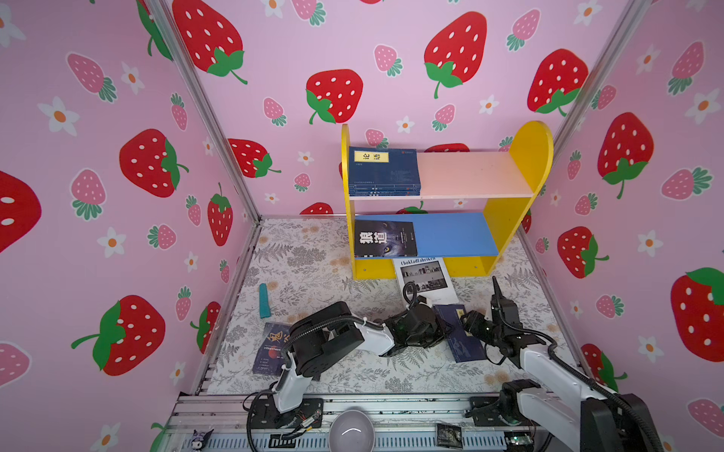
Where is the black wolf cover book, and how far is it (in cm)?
(374, 238), 95.4 cm
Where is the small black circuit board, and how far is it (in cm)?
(450, 437), 69.9 cm
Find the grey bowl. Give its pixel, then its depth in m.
(351, 430), 0.719 m
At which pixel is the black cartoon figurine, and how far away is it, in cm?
(200, 438), 69.2 cm
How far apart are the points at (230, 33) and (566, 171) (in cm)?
114.5
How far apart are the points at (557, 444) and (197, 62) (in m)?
1.435
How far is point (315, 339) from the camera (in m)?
0.503
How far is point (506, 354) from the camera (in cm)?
64.3
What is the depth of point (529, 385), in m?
0.668
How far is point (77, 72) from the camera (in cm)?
51.8
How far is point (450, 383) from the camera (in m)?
0.807
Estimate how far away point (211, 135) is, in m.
0.939
